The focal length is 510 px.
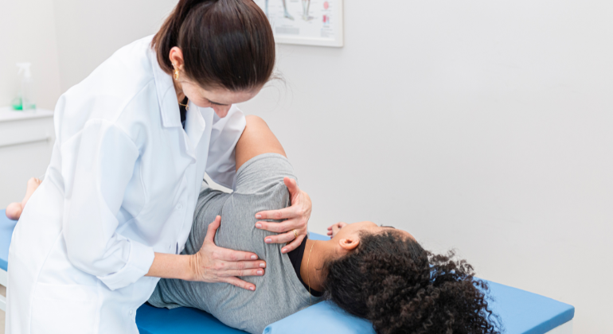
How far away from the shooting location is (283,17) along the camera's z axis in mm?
2455

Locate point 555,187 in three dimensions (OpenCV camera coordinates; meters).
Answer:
(0.84, 0.07, 1.74)

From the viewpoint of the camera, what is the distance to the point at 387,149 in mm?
2195

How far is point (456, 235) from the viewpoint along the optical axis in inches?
79.7

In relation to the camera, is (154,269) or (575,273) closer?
(154,269)

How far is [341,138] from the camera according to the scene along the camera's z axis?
2365mm

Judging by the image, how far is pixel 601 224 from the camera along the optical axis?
65.0 inches

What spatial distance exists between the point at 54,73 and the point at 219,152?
2.50 m

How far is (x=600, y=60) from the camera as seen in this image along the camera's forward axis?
158cm

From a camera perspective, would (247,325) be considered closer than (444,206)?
Yes

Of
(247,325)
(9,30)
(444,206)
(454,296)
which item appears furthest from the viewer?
(9,30)

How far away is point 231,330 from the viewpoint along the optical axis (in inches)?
49.2

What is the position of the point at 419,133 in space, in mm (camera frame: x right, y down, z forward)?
(455, -137, 2070)

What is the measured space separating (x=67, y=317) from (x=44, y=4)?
2849 mm

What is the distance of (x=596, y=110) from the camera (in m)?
1.61

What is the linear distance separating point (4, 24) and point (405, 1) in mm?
2447

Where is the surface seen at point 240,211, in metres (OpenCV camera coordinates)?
(-0.15, 0.10, 1.18)

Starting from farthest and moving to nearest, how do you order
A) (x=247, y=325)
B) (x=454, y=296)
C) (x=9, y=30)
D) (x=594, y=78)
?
(x=9, y=30) → (x=594, y=78) → (x=247, y=325) → (x=454, y=296)

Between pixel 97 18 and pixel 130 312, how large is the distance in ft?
8.43

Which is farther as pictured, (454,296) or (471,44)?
(471,44)

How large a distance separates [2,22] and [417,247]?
3001mm

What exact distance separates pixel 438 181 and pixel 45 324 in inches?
58.0

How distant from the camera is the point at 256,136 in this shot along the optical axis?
1424mm
